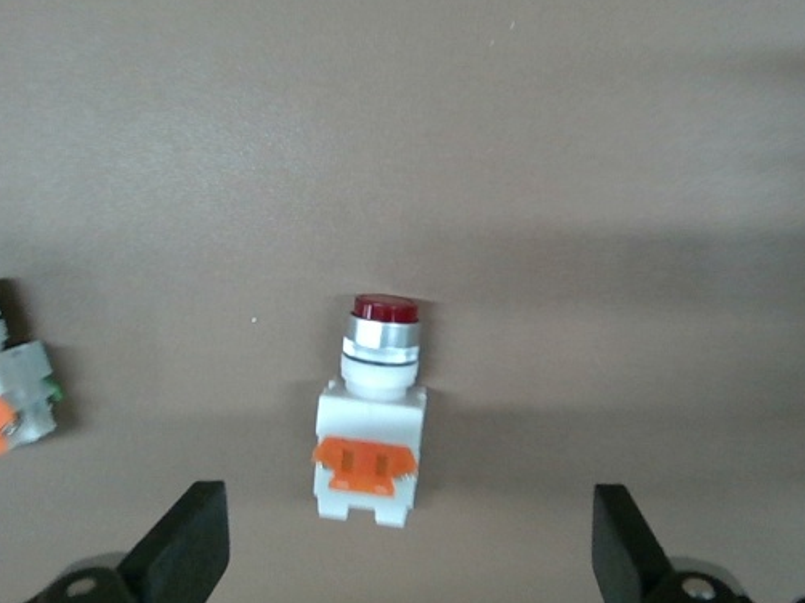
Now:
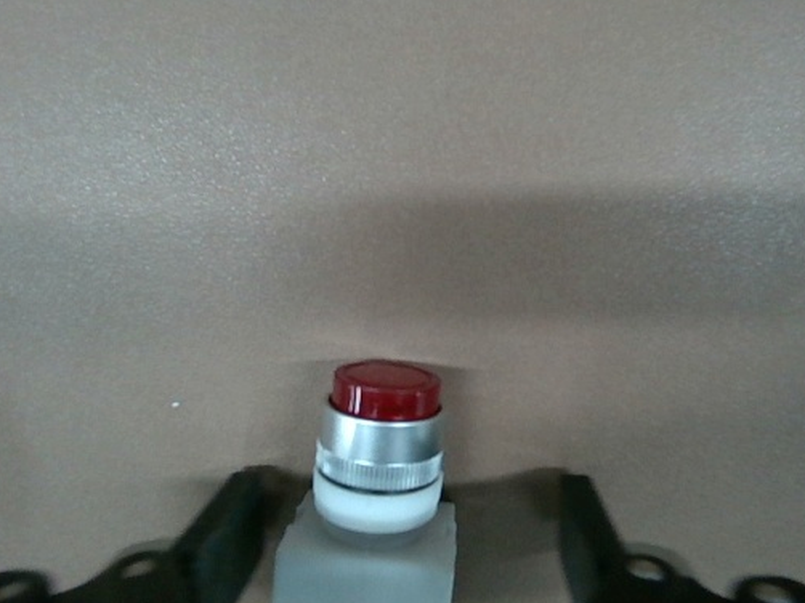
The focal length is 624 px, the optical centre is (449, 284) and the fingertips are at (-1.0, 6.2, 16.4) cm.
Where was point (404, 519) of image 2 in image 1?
[393, 381]
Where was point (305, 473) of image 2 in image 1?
[336, 367]
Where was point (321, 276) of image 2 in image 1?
[347, 242]
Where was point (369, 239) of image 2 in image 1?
[377, 220]
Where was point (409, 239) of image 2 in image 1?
[402, 221]
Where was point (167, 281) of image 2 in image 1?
[252, 241]
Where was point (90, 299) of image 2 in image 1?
[203, 252]
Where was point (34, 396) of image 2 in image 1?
[165, 312]
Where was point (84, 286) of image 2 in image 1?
[199, 244]
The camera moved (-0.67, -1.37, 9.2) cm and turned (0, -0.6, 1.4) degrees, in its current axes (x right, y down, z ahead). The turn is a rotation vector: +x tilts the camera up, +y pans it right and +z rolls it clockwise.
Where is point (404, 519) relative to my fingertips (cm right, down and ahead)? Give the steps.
In image 1: (393, 381)
Lens distortion: small
Corrected for the turn = (393, 381) rotated by (0, 0.6, -1.4) degrees = (402, 382)
Disparity in y = 382 - 519 = -137 px
Pixels from centre = 382 - 284 = 98 px
Depth = (focal length · move down - pixels from centre · move ahead) / disparity = (624 · (-1.37) - 98 · 9.2) / (-137) = (-854.88 - 901.6) / (-137) = -1756.48 / (-137) = 12.8 cm
Right of the camera = (x - centre x) · depth / focal length = (404 - 449) · 12.8 / 624 = -0.9 cm
Down from the camera = (y - centre y) · depth / focal length = (519 - 284) · 12.8 / 624 = 4.8 cm
From the fingertips = (right, down, depth) - fingertips = (-0.9, 4.8, 12.8) - (-1.0, 6.2, 16.4) = (0.1, -1.4, -3.6) cm
Would closing now pinch that exact spot? maybe
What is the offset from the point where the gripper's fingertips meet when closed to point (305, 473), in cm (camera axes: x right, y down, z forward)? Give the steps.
In image 1: (336, 367)
Lens distortion: small
Corrected for the turn = (336, 367) rotated by (0, 0.6, -1.4) degrees = (345, 370)
Disparity in y = 370 - 473 = -103 px
Pixels from centre = 370 - 284 = 86 px
Depth = (focal length · move down - pixels from centre · move ahead) / disparity = (624 · (-1.37) - 86 · 9.2) / (-103) = (-854.88 - 791.2) / (-103) = -1646.08 / (-103) = 16.0 cm
Right of the camera = (x - centre x) · depth / focal length = (305 - 449) · 16.0 / 624 = -3.7 cm
Down from the camera = (y - centre y) · depth / focal length = (473 - 284) · 16.0 / 624 = 4.8 cm
From the fingertips = (right, down, depth) - fingertips = (-3.7, 4.8, 16.0) - (-1.0, 6.2, 16.4) = (-2.7, -1.4, -0.4) cm
Would closing now pinch that exact spot? maybe
